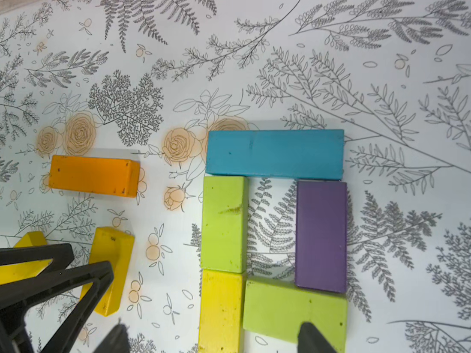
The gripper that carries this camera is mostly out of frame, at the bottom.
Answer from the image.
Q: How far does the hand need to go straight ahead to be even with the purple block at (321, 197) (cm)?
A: 8.9 centimeters.
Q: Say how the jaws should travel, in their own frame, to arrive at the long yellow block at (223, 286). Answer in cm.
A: 0.9 centimeters to the right, 6.0 centimeters down, 7.8 centimeters forward.
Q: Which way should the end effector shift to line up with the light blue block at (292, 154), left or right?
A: Right.
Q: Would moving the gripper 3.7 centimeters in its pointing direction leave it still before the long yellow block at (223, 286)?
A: Yes.
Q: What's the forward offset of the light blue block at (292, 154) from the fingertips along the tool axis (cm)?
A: 10.8 centimeters.
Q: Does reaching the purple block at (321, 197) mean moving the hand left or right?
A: Right.
